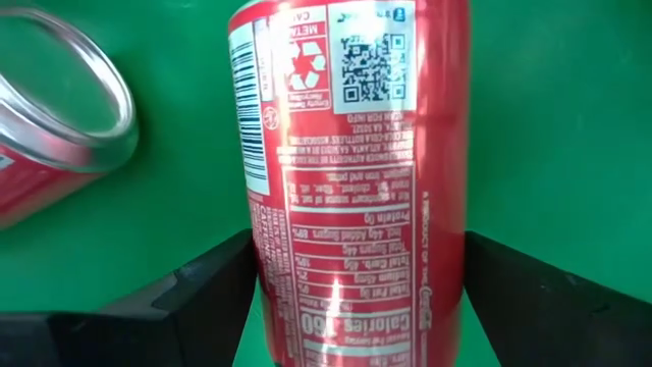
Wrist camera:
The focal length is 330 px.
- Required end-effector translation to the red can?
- 0.4 centimeters to the left, 3.4 centimeters up and 2.9 centimeters back in the hand's frame.
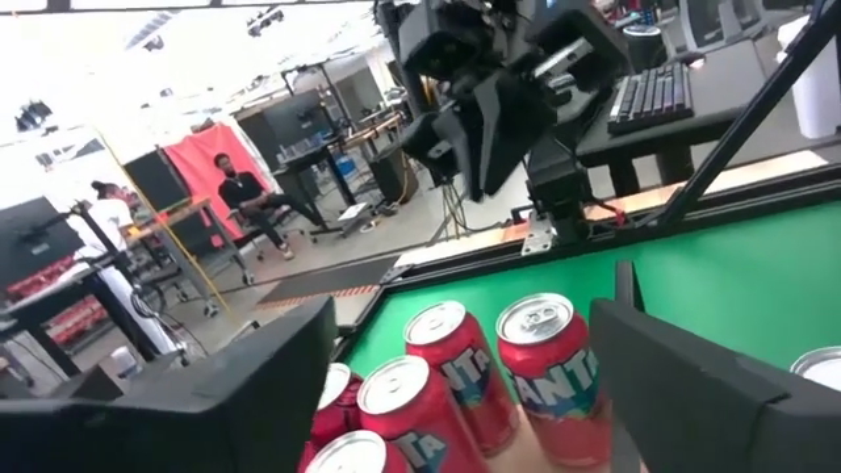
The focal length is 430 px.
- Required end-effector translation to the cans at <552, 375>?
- 7.3 centimeters to the right, 12.2 centimeters down and 13.4 centimeters forward in the hand's frame.
